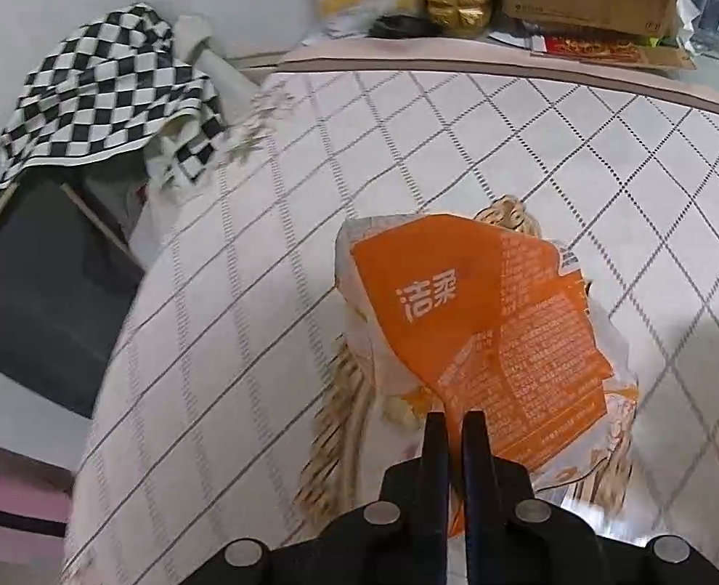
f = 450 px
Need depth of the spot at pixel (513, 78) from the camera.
0.476 m or so.

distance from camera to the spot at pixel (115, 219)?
Maybe 0.900 m.

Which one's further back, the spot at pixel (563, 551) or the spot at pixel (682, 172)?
The spot at pixel (682, 172) is further.

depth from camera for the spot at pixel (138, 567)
Depth: 0.298 m.

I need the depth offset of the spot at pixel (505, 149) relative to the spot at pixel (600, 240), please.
Something like 0.075 m.

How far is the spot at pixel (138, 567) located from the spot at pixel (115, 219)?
Around 0.803 m, point to point.

